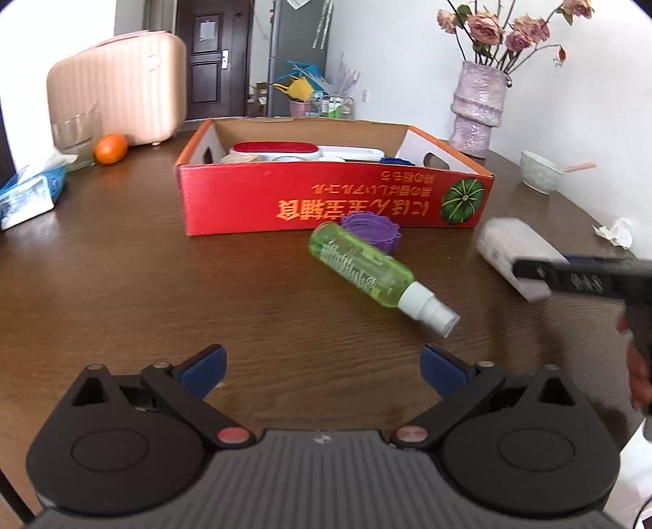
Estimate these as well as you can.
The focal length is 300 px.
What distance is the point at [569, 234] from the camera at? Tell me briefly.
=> About 15.1 inches from the camera.
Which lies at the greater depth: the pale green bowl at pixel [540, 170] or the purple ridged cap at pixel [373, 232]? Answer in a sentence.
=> That would be the pale green bowl.
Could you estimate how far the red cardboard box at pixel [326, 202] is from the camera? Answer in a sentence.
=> I'd estimate 10.8 inches.
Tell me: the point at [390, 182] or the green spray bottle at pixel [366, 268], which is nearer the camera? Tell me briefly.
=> Going with the green spray bottle at pixel [366, 268].
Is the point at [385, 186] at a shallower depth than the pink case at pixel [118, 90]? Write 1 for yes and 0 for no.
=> 1
